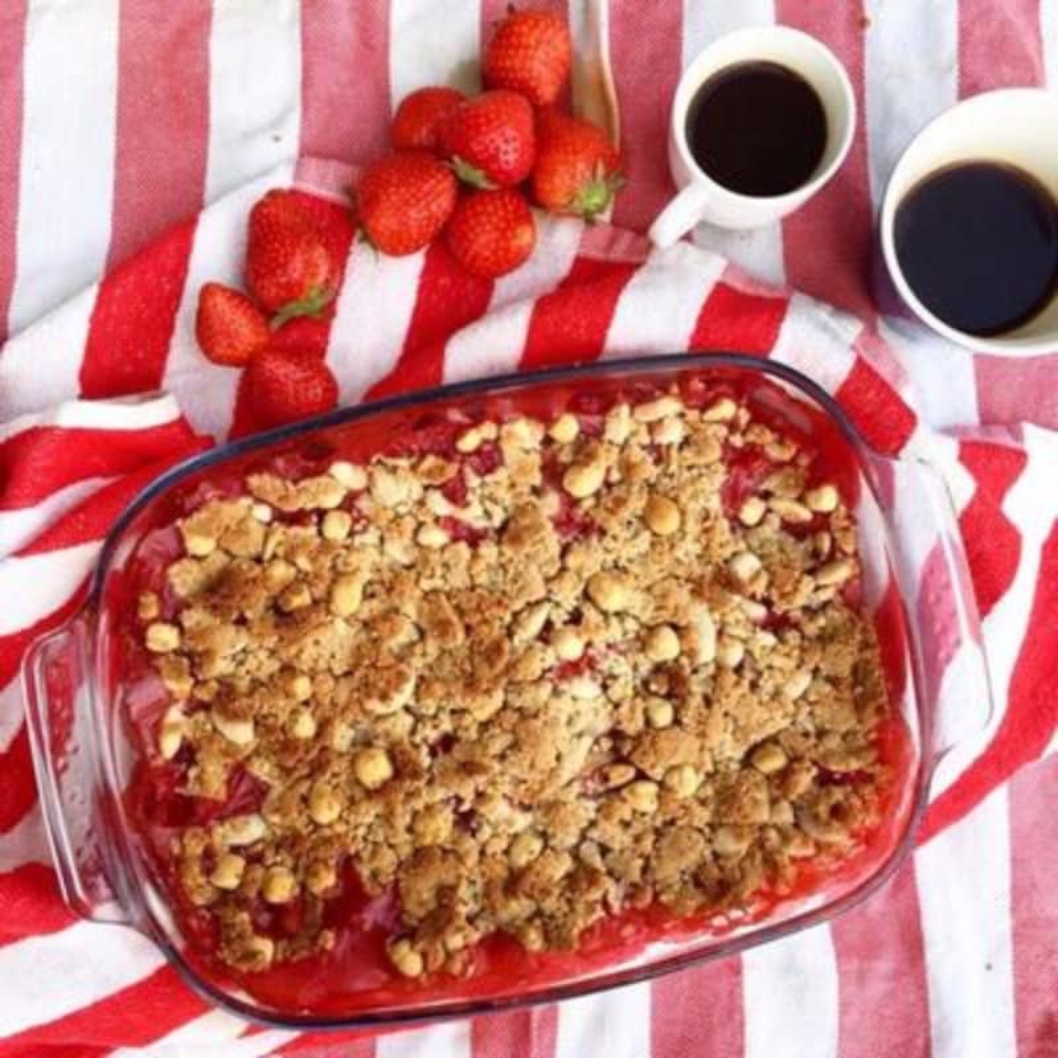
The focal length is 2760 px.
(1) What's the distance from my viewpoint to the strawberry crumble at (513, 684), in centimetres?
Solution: 94.8 cm
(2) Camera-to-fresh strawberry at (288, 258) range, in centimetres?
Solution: 98.5 cm
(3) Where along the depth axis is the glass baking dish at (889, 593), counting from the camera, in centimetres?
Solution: 96.7 cm
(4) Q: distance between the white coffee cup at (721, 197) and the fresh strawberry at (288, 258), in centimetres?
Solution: 15.5 cm
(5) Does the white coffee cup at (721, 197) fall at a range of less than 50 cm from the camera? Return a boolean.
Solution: false
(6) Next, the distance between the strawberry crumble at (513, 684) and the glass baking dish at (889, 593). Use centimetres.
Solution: 13.6 cm
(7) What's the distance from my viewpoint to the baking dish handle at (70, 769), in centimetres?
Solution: 96.8 cm
